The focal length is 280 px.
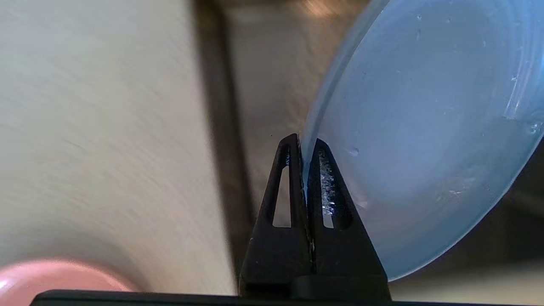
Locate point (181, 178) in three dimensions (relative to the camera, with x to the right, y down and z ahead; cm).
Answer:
(-9.4, 2.3, 28.1)

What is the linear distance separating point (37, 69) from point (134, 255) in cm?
19.4

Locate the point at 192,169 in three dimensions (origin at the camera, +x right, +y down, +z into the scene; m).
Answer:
(-0.083, 0.013, 0.281)

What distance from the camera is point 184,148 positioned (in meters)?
0.274

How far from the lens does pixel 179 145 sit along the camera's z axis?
273 millimetres

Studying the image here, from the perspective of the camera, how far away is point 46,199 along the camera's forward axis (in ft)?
0.842

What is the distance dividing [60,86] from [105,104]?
3.8cm

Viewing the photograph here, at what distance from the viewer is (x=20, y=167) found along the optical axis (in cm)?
25.0

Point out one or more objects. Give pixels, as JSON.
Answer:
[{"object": "plate", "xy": [425, 128]}]

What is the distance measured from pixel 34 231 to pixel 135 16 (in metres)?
0.223

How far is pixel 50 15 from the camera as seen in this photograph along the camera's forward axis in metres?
0.236

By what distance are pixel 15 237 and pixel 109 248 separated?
8.1 centimetres

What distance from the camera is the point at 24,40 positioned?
0.768 feet

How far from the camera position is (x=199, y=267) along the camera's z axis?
0.965ft

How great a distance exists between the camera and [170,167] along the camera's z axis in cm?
27.8
